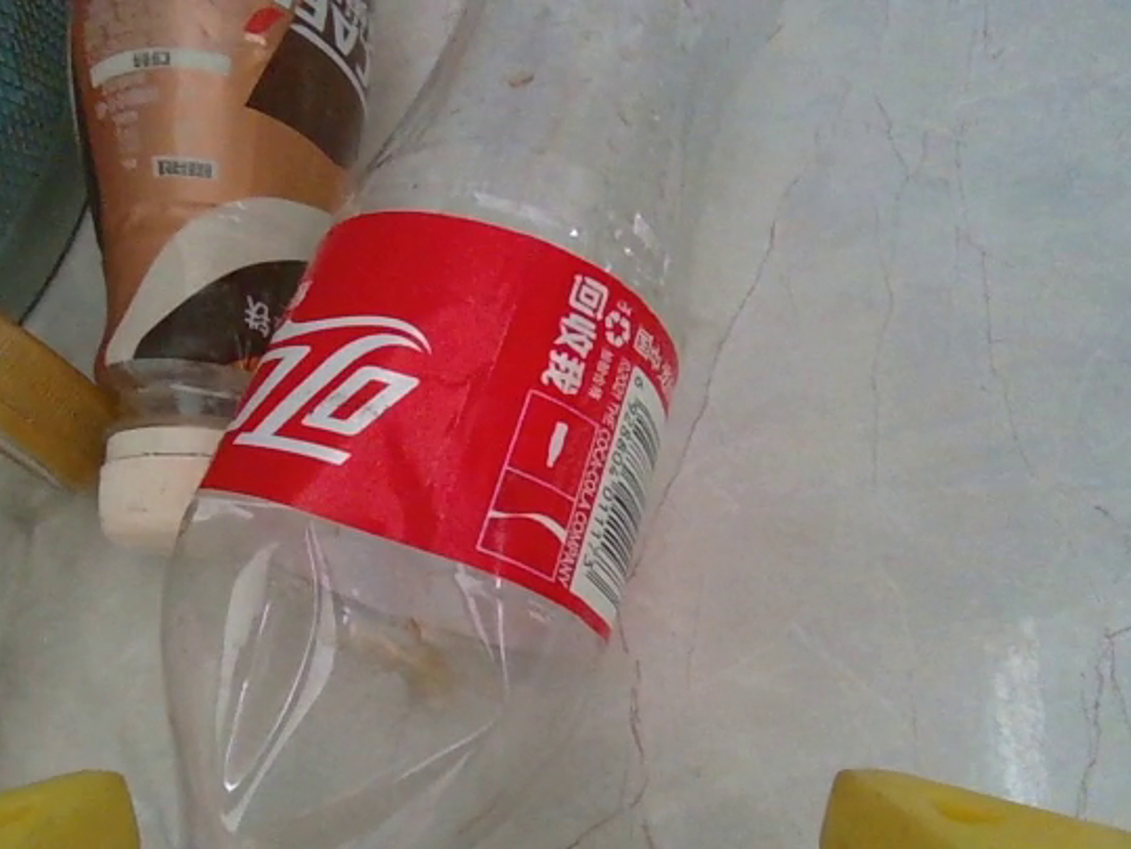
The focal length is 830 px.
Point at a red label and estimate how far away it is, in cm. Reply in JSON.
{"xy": [457, 399], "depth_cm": 10.2}
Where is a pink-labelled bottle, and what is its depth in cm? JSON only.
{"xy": [403, 560], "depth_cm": 9.9}
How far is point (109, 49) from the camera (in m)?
0.14
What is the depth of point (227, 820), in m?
0.10
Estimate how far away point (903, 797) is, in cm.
8.1
